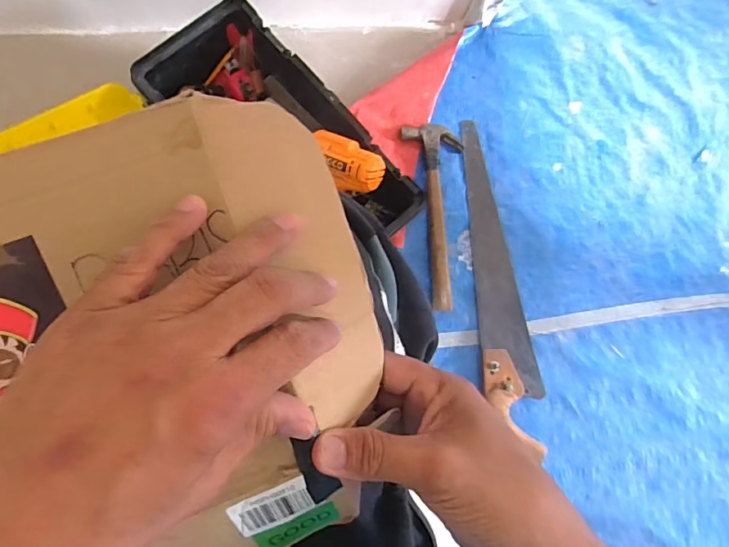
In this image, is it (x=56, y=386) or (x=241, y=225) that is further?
(x=241, y=225)

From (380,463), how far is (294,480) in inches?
1.97

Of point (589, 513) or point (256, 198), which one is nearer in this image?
point (256, 198)

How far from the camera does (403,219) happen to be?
63.5cm

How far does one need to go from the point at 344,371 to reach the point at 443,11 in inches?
29.59

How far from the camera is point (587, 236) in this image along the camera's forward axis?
0.80 metres

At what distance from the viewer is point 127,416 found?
0.16 metres

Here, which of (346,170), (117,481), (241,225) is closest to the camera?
(117,481)

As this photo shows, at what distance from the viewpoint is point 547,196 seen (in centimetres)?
81.2

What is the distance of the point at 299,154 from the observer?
0.24 m

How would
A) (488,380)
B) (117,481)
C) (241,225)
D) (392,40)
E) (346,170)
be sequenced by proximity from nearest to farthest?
1. (117,481)
2. (241,225)
3. (346,170)
4. (488,380)
5. (392,40)

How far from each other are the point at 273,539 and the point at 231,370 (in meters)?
0.15

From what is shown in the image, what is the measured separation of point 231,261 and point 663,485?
2.774 feet

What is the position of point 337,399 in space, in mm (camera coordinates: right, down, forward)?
(-16, 71, 262)

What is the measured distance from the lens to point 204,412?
168 millimetres

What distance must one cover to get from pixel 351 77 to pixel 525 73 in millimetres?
312

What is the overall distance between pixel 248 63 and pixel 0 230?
0.59 m

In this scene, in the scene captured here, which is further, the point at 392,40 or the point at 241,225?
the point at 392,40

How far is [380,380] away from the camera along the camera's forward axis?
0.29 m

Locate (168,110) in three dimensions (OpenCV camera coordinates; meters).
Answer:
(-0.093, -0.077, 0.216)

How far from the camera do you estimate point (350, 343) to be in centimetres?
27.0

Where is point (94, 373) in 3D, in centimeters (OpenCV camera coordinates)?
(-10.0, 3.7, 16.7)

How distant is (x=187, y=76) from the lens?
71.1cm
